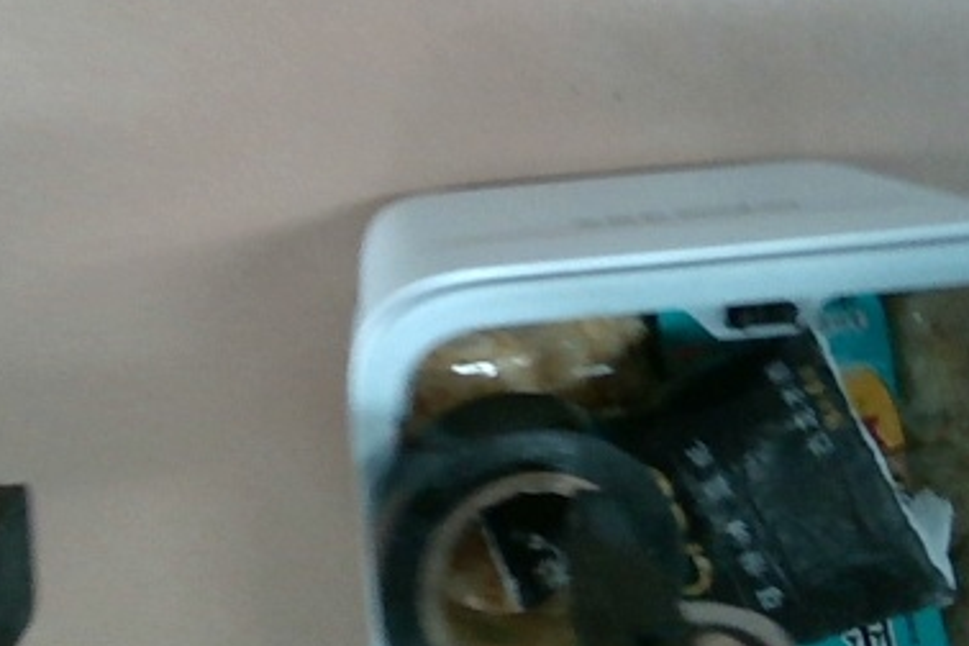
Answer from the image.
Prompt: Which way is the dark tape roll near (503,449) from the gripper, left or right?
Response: right

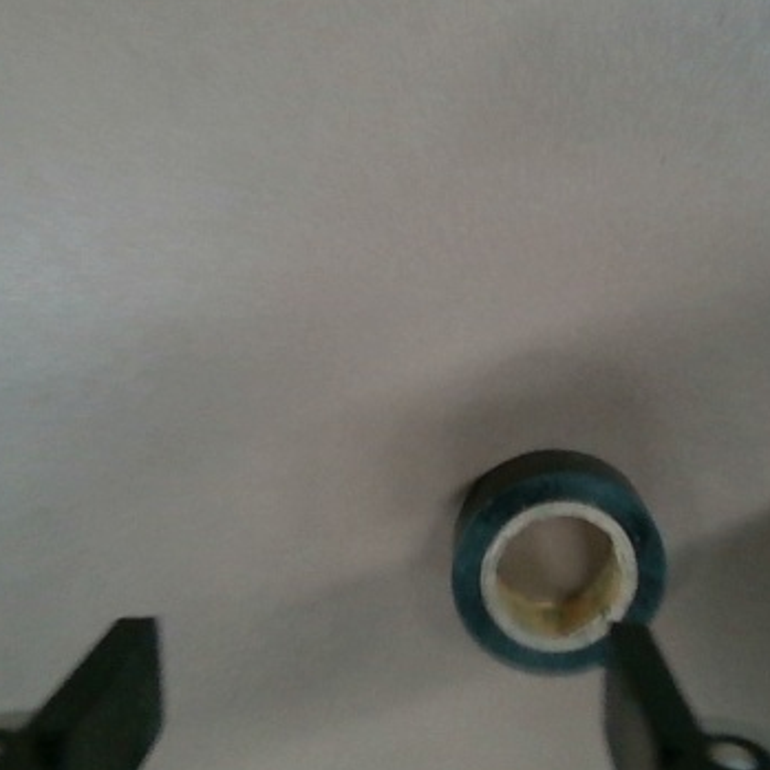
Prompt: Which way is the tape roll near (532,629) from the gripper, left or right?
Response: right

